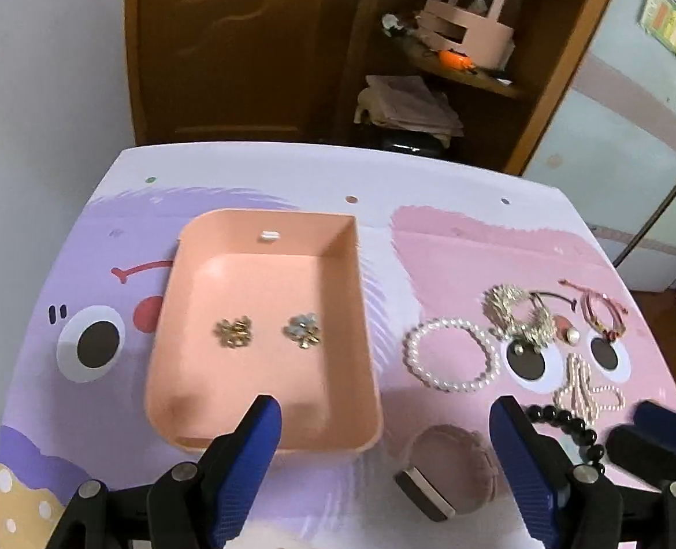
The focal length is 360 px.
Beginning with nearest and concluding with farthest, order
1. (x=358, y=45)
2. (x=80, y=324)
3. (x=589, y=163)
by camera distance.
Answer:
(x=80, y=324)
(x=589, y=163)
(x=358, y=45)

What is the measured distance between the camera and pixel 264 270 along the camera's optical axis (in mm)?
287

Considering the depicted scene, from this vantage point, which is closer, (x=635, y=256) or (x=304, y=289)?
(x=304, y=289)

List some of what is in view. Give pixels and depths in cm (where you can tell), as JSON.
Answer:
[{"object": "pearl bracelet", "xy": [412, 349]}, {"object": "red cord bracelet", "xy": [603, 315]}, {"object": "peach tray", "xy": [348, 264]}, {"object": "pearl chain", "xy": [585, 390]}, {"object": "pink watch", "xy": [453, 467], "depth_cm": 20.0}, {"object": "wooden door", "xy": [233, 22], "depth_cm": 101.1}]

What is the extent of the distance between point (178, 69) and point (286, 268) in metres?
1.28

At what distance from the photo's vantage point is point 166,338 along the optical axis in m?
0.20

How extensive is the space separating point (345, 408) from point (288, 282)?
0.11 metres

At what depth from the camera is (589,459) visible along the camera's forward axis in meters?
0.20

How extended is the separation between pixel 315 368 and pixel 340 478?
3.01 inches

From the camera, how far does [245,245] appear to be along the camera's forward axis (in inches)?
11.38

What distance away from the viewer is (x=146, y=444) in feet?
0.60

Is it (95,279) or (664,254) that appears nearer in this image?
(95,279)

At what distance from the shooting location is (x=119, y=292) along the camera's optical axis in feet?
0.84

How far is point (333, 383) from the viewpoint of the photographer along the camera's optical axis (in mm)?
229

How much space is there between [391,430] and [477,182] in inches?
14.07

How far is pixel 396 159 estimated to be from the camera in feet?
1.45

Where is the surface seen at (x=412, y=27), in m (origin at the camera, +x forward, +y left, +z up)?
(0.885, -0.197, 0.767)

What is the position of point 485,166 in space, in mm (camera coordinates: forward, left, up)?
(924, -411, 317)
